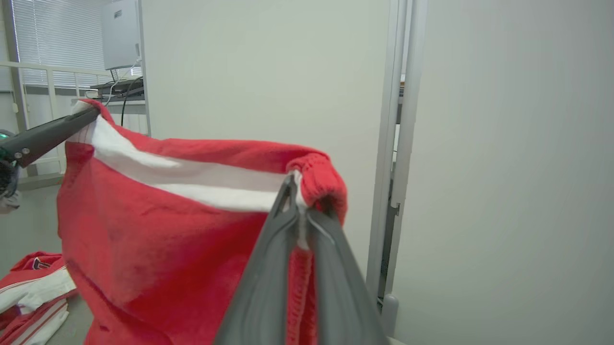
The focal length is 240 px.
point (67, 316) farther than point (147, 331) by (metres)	0.202
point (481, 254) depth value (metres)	0.516
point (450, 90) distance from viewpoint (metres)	0.460
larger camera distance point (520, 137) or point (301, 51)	point (301, 51)
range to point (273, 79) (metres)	0.662
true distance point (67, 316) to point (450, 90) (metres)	0.804
